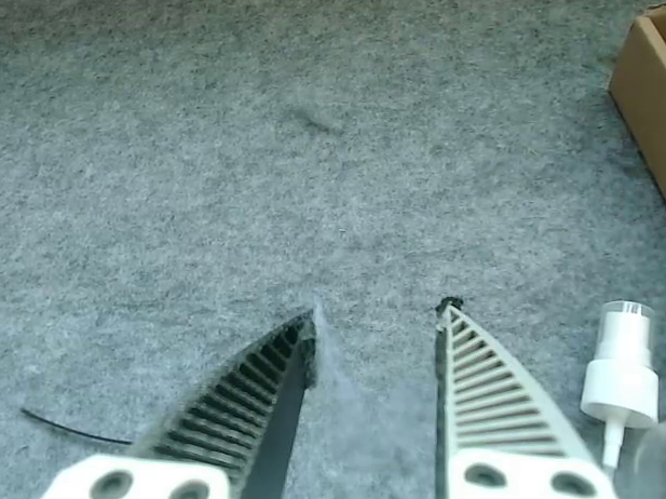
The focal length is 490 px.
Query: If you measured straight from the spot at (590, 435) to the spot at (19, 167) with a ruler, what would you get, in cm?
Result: It's about 30.8 centimeters.
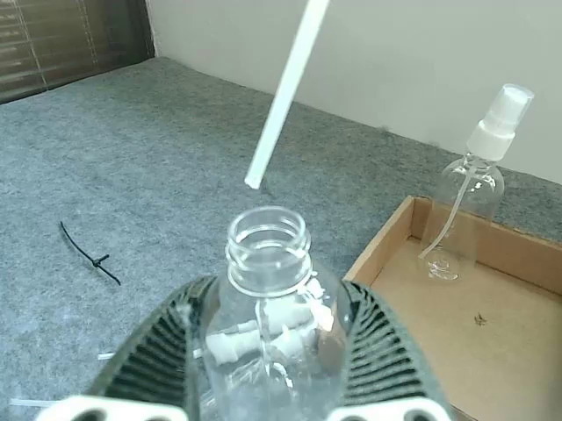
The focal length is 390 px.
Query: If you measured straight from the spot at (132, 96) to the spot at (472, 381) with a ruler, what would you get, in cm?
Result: It's about 54.4 centimeters.
